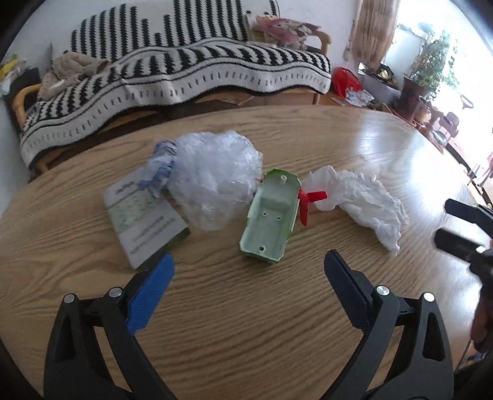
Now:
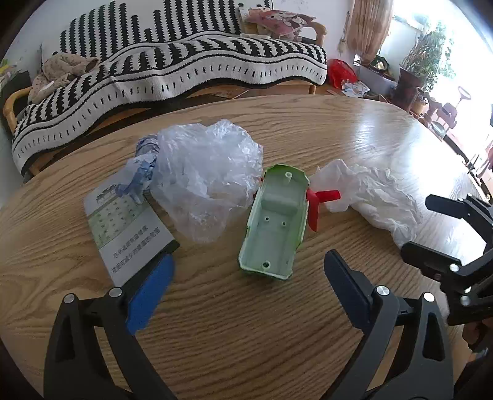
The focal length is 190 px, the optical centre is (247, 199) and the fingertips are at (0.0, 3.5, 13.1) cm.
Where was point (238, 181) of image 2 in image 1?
[241, 181]
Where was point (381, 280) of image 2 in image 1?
[366, 272]
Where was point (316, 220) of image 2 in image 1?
[306, 216]
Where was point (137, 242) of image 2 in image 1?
[154, 229]
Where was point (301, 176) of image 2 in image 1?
[294, 179]
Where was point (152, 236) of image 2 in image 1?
[167, 224]
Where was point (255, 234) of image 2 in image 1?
[254, 225]
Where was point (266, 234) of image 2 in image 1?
[263, 225]
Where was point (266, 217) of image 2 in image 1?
[264, 212]
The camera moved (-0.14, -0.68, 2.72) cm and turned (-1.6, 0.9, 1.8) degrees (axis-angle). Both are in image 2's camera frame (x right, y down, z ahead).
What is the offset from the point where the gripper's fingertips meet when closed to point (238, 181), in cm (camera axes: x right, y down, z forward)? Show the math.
Match in image 1: (241, 181)
Lens distortion: small
Without the rotation = (241, 181) rotated by (1.6, -0.9, -1.8) degrees = (237, 176)
Parallax in y = 176 - 181 = -5 px, too small to triangulate
Depth ≈ 11.1 cm
Right of the camera = (x - centre x) · depth / focal length = (238 - 247) · 11.1 / 190 = -0.5 cm
Down from the camera = (y - centre y) · depth / focal length = (181 - 199) · 11.1 / 190 = -1.1 cm
Offset = (right, down, depth) - fingertips = (-0.5, -1.1, 11.1) - (0.0, 3.5, 13.1) = (-0.5, -4.6, -2.0) cm
Between the fingers? no
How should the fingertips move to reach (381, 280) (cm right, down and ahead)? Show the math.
Match in image 1: (366, 272)
Lens distortion: too large to triangulate
Depth ≈ 11.4 cm
Right of the camera ≈ 10.9 cm
Down from the camera ≈ 6.6 cm
Offset = (right, down, depth) - fingertips = (10.9, 6.6, 11.4) - (0.0, 3.5, 13.1) = (10.9, 3.1, -1.7) cm
Between the fingers? no
